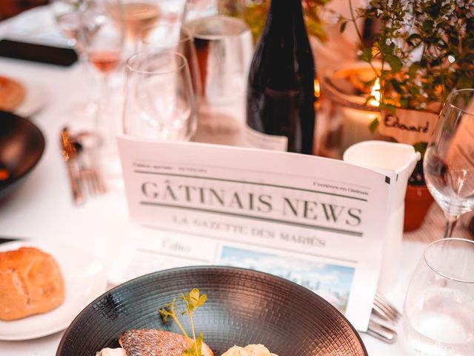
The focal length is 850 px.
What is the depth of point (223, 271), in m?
0.704
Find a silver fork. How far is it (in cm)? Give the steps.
Position in the image: (385, 309)
Opposite edges: (374, 299), (398, 320)
Apparent size = √((398 - 374)² + (320 - 299)²) = 32 px
Actual size ≈ 2.7 cm
Distance = focal length · actual size / apparent size = 850 · 2.7 / 32 = 71.7 cm
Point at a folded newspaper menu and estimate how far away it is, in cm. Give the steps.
Position in the image: (256, 217)
Opposite edges: (127, 190), (381, 242)
Apparent size = √((381 - 127)² + (242 - 190)²) = 259 px
Actual size ≈ 23.1 cm
Distance = focal length · actual size / apparent size = 850 · 23.1 / 259 = 75.8 cm
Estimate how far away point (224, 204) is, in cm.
77.4
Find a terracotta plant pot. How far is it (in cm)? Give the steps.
Position in the image: (416, 206)
Opposite edges: (410, 231), (421, 185)
Apparent size = √((421 - 410)² + (231 - 185)²) = 47 px
Actual size ≈ 4.4 cm
Distance = focal length · actual size / apparent size = 850 · 4.4 / 47 = 79.6 cm
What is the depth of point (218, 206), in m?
0.777
